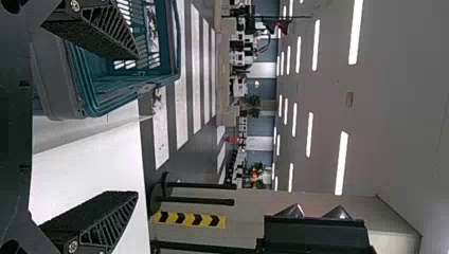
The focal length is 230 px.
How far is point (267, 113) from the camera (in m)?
11.224
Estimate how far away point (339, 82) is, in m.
4.372
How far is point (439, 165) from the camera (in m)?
1.992
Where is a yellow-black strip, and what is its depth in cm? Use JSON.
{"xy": [191, 219], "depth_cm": 245.2}
